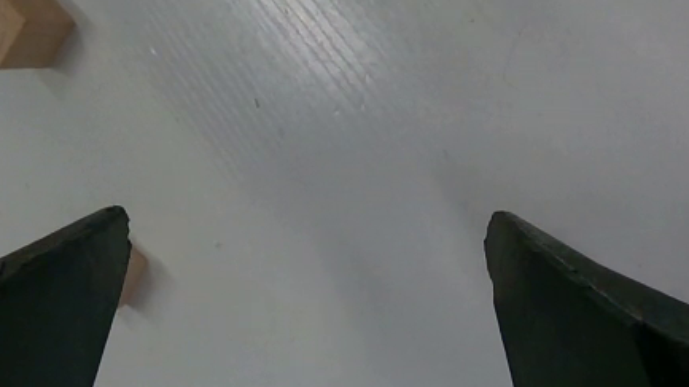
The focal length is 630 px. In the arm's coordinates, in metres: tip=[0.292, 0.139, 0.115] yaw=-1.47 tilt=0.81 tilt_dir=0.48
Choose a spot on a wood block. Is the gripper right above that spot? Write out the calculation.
Wood block: at (16, 23)
Spot straight below the gripper: (415, 158)
Error right in the image ≈ -0.171 m
Error up in the image ≈ 0.056 m
Image right, in the arm's axes = (cos(yaw), sin(yaw)) = (cos(-1.47), sin(-1.47)) = (0.101, -0.995)
Image up, in the arm's axes = (-sin(yaw), cos(yaw)) = (0.995, 0.101)
Move = error right · image right + error up · image up = -0.171 · (0.101, -0.995) + 0.056 · (0.995, 0.101) = (0.038, 0.176) m
New position = tip + move = (0.292, 0.139) + (0.038, 0.176) = (0.330, 0.315) m
Length of the move = √(0.038² + 0.176²) = 0.180 m
Lined up (within 0.02 m)? 0.180 ≥ 0.02, so no
